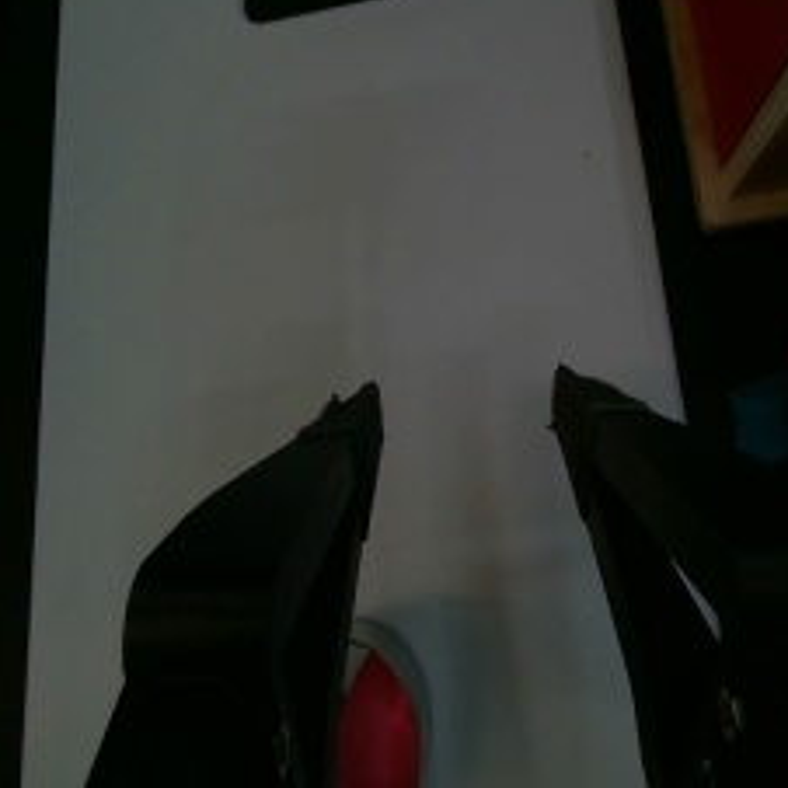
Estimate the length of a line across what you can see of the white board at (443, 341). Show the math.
True size ~ 26.3 cm
Endpoints: (47, 341), (667, 341)
Size in the image = 667 - 47 = 620 px
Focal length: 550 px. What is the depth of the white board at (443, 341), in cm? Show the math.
Distance from the camera = focal length * true size / size in the image = 550 * 26.3 / 620 = 23.3 cm
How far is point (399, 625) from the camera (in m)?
0.20
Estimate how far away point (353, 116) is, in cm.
24.5
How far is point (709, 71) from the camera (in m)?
0.22
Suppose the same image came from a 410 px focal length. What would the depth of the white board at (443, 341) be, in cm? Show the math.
Distance from the camera = focal length * true size / size in the image = 410 * 26.3 / 620 = 17.4 cm
